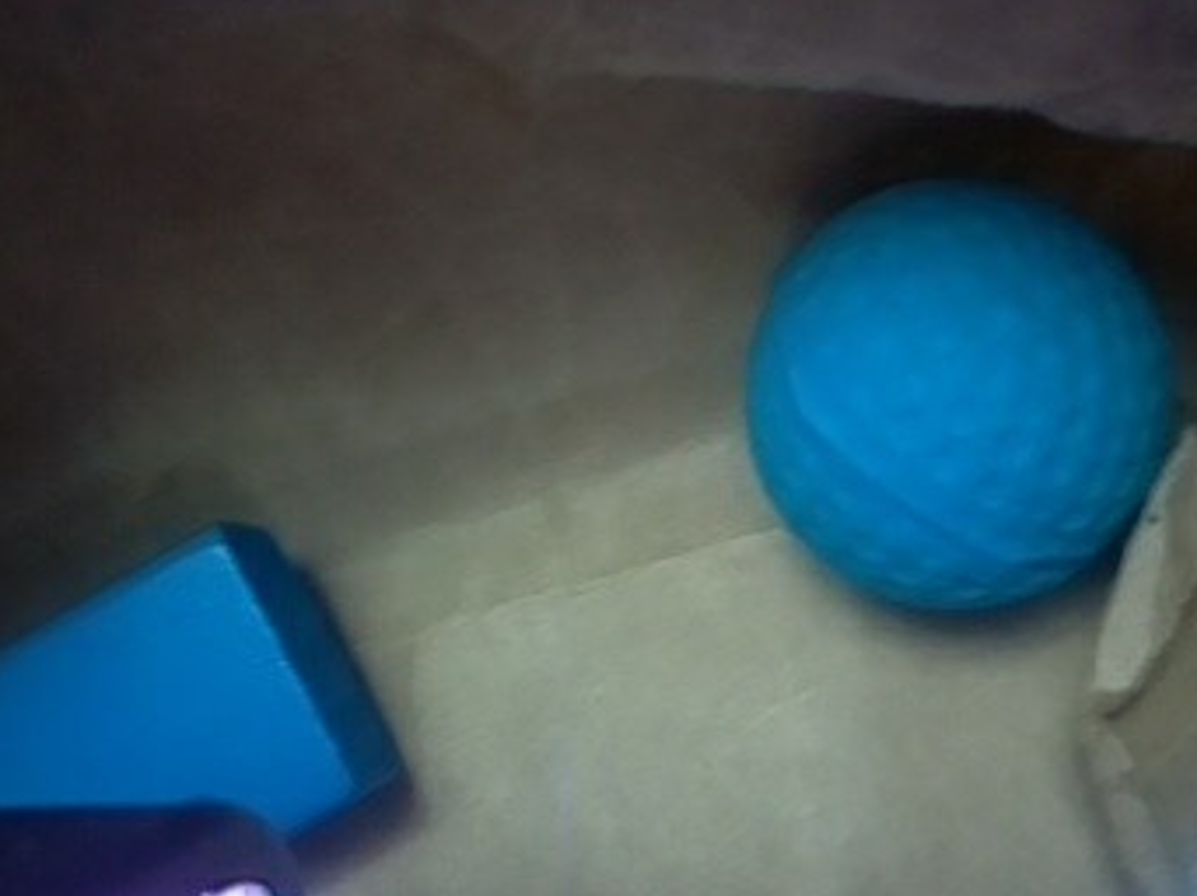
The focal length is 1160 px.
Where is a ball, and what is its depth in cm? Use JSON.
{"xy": [957, 414], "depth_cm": 9.3}
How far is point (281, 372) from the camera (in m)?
0.118
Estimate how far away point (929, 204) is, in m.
0.101
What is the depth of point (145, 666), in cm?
10.4
